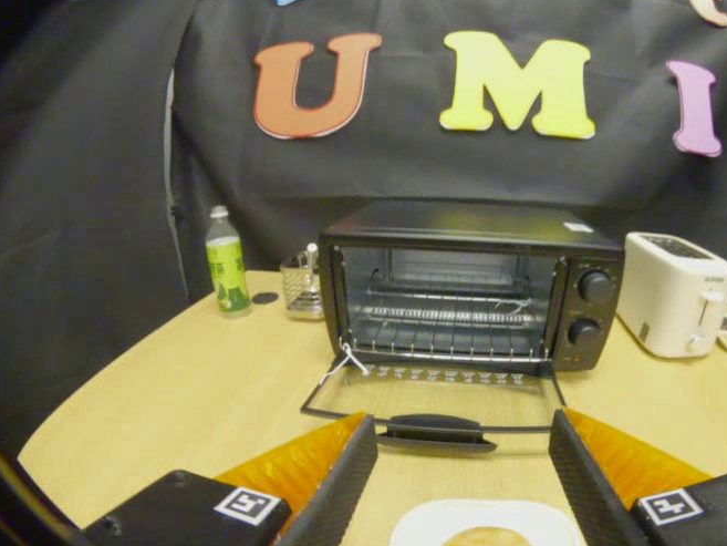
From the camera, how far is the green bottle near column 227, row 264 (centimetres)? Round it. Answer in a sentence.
From where the picture was taken, the green bottle near column 227, row 264 is about 57 centimetres away.
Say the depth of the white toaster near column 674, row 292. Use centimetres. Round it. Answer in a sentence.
From the lens, the white toaster near column 674, row 292 is about 34 centimetres away.
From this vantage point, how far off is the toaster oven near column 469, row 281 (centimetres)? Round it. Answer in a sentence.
The toaster oven near column 469, row 281 appears at a camera distance of 58 centimetres.
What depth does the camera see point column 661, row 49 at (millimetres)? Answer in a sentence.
The camera sees point column 661, row 49 at a depth of 505 millimetres.
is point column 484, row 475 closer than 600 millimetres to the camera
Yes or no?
yes
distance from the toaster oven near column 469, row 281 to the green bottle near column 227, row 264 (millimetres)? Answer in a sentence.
The Euclidean distance from the toaster oven near column 469, row 281 to the green bottle near column 227, row 264 measures 405 millimetres.
